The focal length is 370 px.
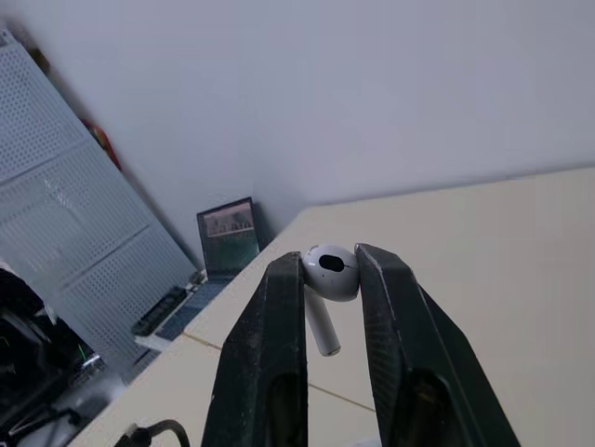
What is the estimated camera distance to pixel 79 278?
3.967ft

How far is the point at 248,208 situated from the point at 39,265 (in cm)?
72.6

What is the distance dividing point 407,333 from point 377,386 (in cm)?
1.5

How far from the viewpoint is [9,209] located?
110.7cm

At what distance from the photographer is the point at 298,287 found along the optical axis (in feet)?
0.26

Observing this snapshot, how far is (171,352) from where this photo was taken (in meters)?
0.64

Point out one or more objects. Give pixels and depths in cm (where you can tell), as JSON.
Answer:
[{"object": "earbud", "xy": [330, 270], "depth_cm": 9.6}, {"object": "wall", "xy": [419, 93]}]

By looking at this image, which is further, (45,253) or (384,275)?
(45,253)

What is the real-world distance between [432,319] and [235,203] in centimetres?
101.7

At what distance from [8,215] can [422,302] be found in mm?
1389

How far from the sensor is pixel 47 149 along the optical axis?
1177mm

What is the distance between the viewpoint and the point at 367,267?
0.294 ft

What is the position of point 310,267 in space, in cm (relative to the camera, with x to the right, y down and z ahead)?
(0.3, 1.2, 9.6)

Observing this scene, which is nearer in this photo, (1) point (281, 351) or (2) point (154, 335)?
(1) point (281, 351)

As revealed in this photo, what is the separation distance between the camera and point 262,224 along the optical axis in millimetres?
1061

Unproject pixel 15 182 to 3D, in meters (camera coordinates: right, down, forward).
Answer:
(-0.894, -0.122, 1.118)

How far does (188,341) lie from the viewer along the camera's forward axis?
2.112 feet
